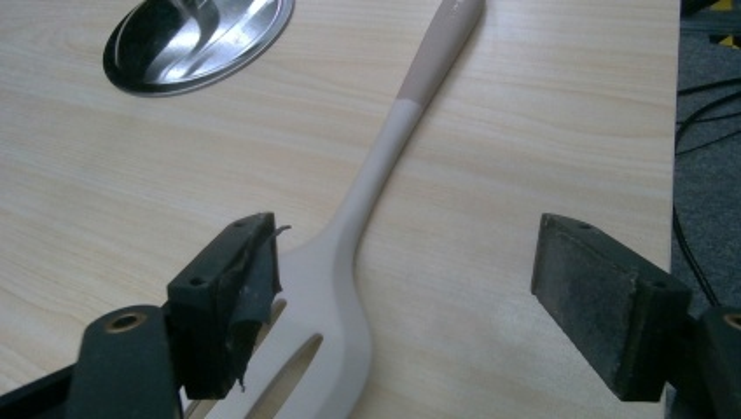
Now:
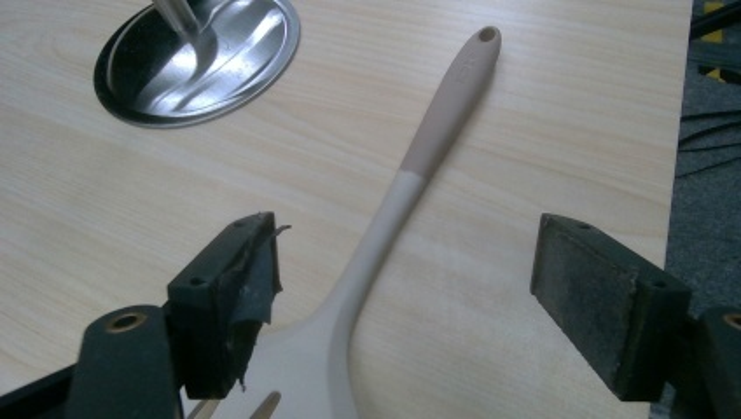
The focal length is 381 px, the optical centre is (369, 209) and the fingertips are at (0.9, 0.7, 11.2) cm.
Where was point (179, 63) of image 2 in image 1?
[183, 38]
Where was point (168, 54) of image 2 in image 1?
[172, 30]
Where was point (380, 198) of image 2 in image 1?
[377, 131]
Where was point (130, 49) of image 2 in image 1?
[134, 28]
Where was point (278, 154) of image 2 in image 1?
[278, 105]
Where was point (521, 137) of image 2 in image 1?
[516, 63]
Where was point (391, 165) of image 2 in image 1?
[385, 101]
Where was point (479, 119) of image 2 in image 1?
[473, 52]
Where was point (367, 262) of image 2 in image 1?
[367, 185]
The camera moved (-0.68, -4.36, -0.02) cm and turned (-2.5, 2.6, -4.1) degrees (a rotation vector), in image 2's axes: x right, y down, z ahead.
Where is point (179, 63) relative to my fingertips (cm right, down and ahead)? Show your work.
Same point in image 1: (183, 38)
Lens distortion: small
Without the rotation = (183, 38) rotated by (2.5, -2.6, 4.1) degrees = (171, -1)
Disparity in y = -1 - 63 = -64 px
Pixels from centre = -1 - 209 = -210 px
Depth = (focal length * move down - pixels from centre * move ahead) / disparity = (381 * (-4.36) - (-210) * (-0.02)) / (-64) = (-1661.16 - 4.2) / (-64) = -1665.36 / (-64) = 26.0 cm
Right of the camera ≈ -13.2 cm
Down from the camera ≈ -10.0 cm
From the fingertips = (right, down, depth) - fingertips = (-13.2, -10.0, 26.0) - (0.9, 0.7, 11.2) = (-14.1, -10.7, 14.8) cm
Between the fingers? no
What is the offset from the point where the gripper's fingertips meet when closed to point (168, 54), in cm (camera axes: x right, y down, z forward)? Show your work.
Same point in image 1: (172, 30)
Lens distortion: small
Without the rotation = (172, 30) rotated by (2.5, -2.6, 4.1) degrees = (159, -11)
Disparity in y = -11 - 54 = -65 px
Pixels from centre = -11 - 209 = -220 px
Depth = (focal length * move down - pixels from centre * move ahead) / disparity = (381 * (-4.36) - (-220) * (-0.02)) / (-65) = (-1661.16 - 4.4) / (-65) = -1665.56 / (-65) = 25.6 cm
Right of the camera ≈ -13.7 cm
Down from the camera ≈ -10.4 cm
From the fingertips = (right, down, depth) - fingertips = (-13.7, -10.4, 25.6) - (0.9, 0.7, 11.2) = (-14.6, -11.1, 14.4) cm
Between the fingers? no
